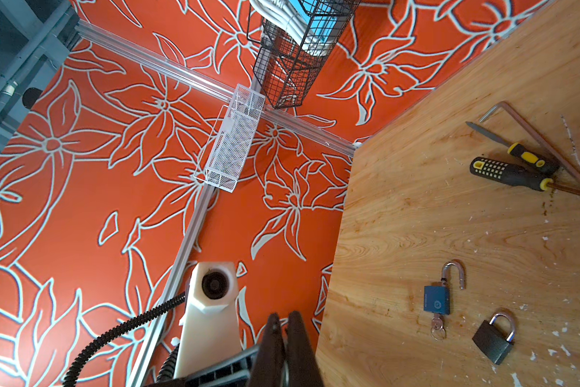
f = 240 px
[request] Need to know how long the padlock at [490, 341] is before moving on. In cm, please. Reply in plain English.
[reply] My estimate is 5.1 cm.
